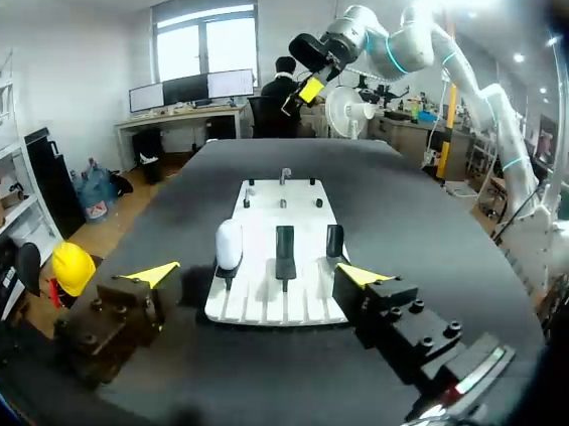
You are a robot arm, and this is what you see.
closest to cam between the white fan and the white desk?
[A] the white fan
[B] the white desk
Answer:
[A]
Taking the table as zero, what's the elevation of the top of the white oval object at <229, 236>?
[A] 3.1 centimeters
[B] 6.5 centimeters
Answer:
[B]
